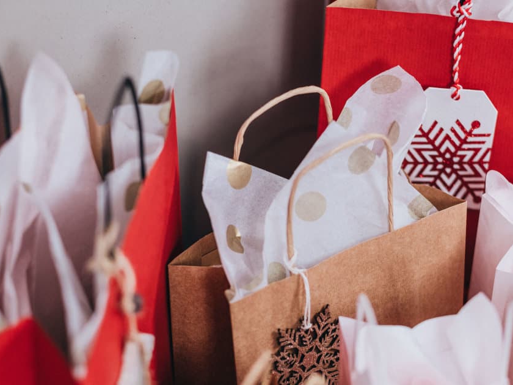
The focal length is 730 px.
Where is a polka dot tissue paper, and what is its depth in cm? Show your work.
Pixel: (323, 190)
Opposite edges: (220, 258), (424, 110)
Apparent size = √((424 - 220)² + (258 - 110)²) = 252 px
True size ≈ 18.4 cm
Depth = focal length × true size / apparent size = 730 × 18.4 / 252 = 53.3 cm
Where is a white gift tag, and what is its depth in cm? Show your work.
Pixel: (454, 144)
Opposite edges: (447, 191), (462, 90)
Apparent size = √((462 - 447)² + (191 - 90)²) = 102 px
True size ≈ 9.0 cm
Depth = focal length × true size / apparent size = 730 × 9.0 / 102 = 64.4 cm
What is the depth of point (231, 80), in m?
0.644
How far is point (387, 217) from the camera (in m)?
0.539
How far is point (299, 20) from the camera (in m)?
0.707
